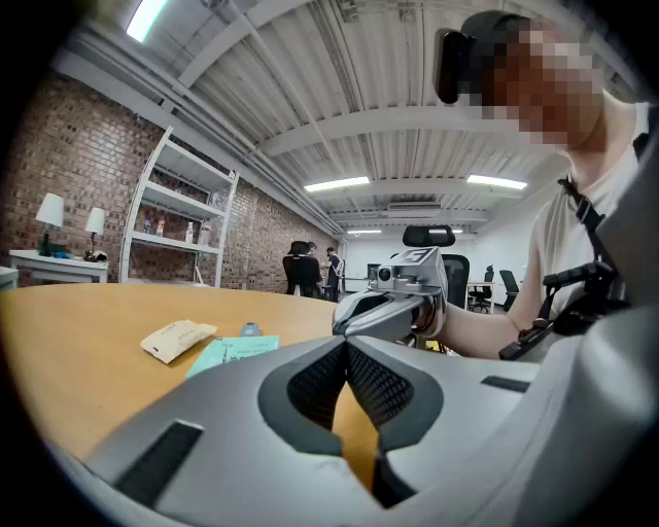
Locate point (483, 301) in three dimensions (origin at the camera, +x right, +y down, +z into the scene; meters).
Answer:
(3.387, 1.014, 2.860)

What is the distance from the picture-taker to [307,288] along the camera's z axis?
1.940m

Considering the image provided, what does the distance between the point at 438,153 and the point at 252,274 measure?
152.36 inches

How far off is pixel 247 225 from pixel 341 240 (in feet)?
10.421

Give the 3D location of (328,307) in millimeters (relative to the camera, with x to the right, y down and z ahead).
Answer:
(-41, 174, 540)

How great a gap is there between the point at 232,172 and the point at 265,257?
5.470 ft

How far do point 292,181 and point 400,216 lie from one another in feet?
10.421

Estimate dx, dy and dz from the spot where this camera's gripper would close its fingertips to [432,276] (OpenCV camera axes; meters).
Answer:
(0.101, -0.032, 0.058)

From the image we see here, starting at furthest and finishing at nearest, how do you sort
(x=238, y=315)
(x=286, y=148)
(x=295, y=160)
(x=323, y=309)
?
(x=295, y=160)
(x=286, y=148)
(x=323, y=309)
(x=238, y=315)

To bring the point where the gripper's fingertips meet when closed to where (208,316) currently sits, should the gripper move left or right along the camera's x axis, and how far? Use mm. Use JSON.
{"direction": "left", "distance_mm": 301}

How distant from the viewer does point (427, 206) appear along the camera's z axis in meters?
3.731

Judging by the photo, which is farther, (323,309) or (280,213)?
(280,213)

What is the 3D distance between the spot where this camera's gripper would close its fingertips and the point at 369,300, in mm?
81

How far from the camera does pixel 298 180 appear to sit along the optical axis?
3164mm

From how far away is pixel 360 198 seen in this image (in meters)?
4.065

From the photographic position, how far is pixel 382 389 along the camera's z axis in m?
0.070

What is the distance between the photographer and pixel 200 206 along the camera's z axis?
1175 mm

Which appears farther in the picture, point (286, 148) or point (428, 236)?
point (286, 148)

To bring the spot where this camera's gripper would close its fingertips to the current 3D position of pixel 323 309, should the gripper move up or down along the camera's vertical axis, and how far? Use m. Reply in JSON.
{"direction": "down", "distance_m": 0.115}

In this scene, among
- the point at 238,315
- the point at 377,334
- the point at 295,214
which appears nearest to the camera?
the point at 377,334

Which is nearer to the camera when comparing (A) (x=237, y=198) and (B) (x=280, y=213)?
(A) (x=237, y=198)

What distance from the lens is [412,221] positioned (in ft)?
15.046

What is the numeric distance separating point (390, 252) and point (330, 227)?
6.780ft

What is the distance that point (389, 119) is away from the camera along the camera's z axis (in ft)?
4.887

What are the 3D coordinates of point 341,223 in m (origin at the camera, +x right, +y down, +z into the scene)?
(0.030, -1.144, 5.056)

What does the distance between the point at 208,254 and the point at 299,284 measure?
4.417ft

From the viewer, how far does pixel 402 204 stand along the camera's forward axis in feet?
12.897
